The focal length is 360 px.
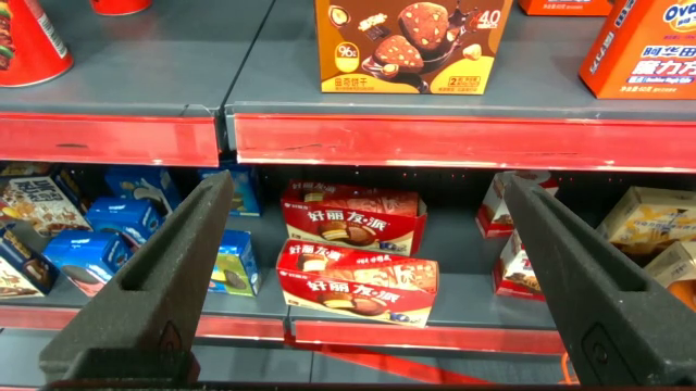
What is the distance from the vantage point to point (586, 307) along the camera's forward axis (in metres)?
0.082

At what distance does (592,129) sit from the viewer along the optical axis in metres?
0.270

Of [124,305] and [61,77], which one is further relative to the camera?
[61,77]

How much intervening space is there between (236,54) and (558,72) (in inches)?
11.70

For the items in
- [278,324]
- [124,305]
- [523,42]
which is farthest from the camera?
[278,324]

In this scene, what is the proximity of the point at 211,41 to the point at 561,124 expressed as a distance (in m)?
0.335

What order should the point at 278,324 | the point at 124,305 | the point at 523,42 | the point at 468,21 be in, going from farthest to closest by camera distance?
the point at 278,324 > the point at 523,42 > the point at 468,21 > the point at 124,305

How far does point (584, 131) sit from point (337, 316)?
0.412m

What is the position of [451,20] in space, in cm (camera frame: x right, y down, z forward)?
(7.5, -12.4, 24.5)

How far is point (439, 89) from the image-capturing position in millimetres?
282

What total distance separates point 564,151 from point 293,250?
355 mm

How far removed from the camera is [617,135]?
269 mm

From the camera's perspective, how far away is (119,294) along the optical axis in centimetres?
7.3

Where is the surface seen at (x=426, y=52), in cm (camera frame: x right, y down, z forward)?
(6.1, -10.7, 26.1)

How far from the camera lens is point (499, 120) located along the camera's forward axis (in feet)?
0.888

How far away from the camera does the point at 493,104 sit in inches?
10.76

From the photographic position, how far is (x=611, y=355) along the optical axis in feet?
0.243

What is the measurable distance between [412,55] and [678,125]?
20.7 cm

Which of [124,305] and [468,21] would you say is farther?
[468,21]

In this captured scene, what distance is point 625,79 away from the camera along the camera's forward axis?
262mm

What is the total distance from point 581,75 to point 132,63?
0.406m

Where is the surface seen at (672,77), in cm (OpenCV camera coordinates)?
(24.6, -8.8, 25.8)

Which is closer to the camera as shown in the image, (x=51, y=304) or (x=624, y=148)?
(x=624, y=148)
